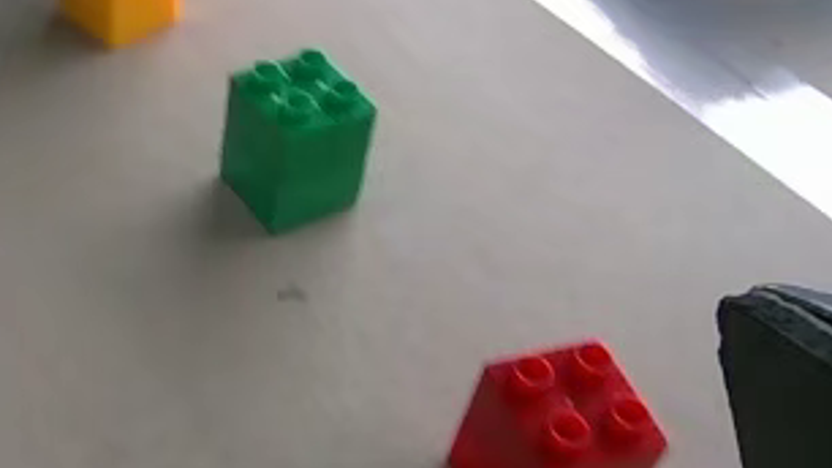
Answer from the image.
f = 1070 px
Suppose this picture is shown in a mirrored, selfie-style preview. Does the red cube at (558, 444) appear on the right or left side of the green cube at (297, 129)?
Left
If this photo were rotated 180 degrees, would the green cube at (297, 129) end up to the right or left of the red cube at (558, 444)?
Right
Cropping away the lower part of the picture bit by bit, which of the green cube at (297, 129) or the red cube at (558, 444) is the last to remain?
The green cube
